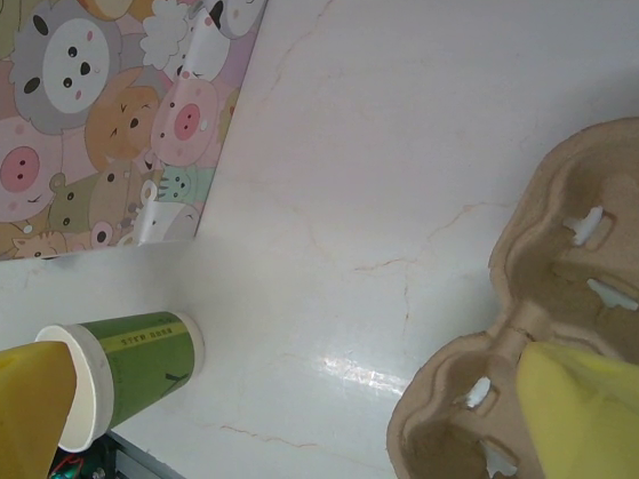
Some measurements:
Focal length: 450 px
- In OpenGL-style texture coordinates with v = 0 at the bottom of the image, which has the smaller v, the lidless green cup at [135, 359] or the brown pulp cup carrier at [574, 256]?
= the lidless green cup
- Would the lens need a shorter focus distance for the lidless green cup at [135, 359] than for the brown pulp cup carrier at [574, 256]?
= no
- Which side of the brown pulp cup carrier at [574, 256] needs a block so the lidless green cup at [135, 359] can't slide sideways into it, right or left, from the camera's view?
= left
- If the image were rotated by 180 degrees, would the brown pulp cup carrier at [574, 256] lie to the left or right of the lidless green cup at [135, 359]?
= left
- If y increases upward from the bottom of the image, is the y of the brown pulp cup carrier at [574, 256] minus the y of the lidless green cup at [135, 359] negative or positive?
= positive
